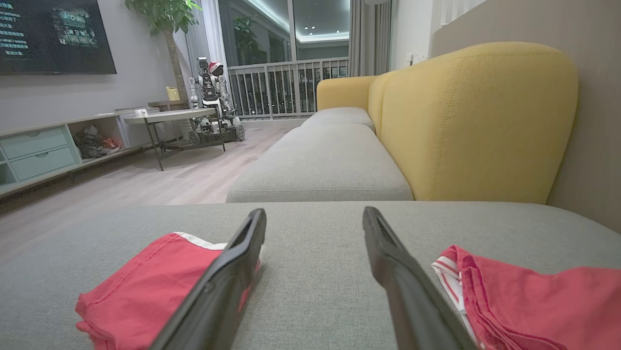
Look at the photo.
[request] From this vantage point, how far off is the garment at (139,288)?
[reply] Approximately 24.1 centimetres.
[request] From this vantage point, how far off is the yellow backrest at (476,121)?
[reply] Approximately 54.4 centimetres.
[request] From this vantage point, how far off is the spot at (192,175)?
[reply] Approximately 200.7 centimetres.
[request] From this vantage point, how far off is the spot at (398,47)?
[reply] Approximately 282.7 centimetres.
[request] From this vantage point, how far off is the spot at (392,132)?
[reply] Approximately 112.6 centimetres.
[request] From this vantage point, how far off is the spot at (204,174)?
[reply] Approximately 198.6 centimetres.
